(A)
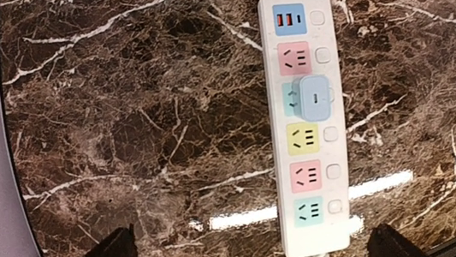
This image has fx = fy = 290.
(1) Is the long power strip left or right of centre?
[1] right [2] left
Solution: 1
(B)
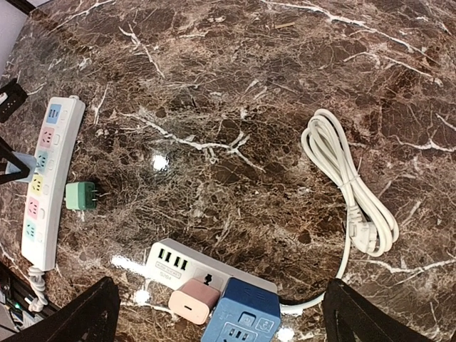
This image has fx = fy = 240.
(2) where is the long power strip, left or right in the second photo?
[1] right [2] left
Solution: 2
